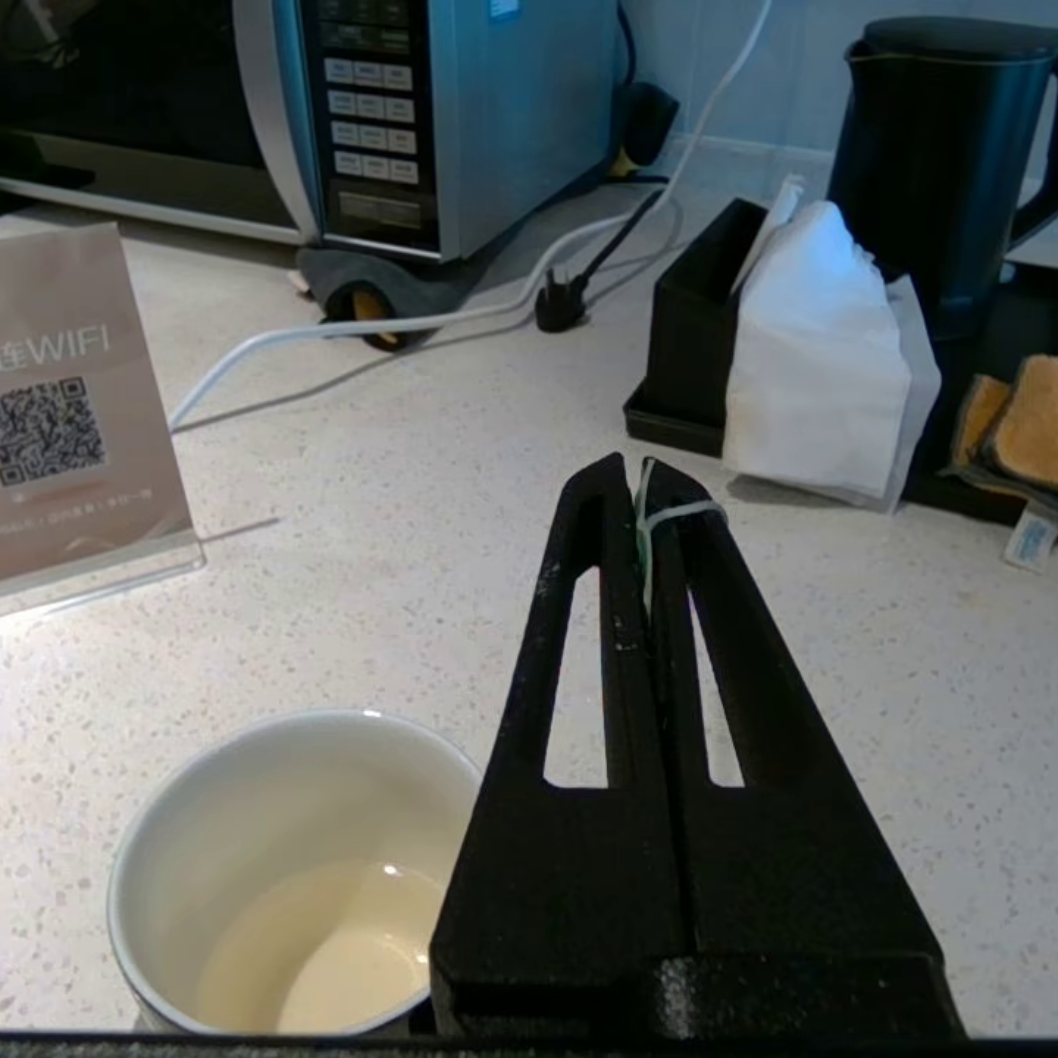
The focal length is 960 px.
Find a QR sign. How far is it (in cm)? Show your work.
Location: (37, 420)
Edges: (28, 387), (50, 477)
Apparent size = sqrt((50 - 28)^2 + (477 - 387)^2) = 93 px
Physical size ≈ 4.0 cm
Distance from the camera = focal length * physical size / apparent size = 960 * 4.0 / 93 = 41.3 cm
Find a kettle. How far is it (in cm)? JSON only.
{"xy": [951, 75], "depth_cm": 55.1}
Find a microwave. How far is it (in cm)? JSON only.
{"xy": [337, 122], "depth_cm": 63.0}
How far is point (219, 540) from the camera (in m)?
0.47
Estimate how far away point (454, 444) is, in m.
0.54
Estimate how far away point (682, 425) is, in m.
0.53
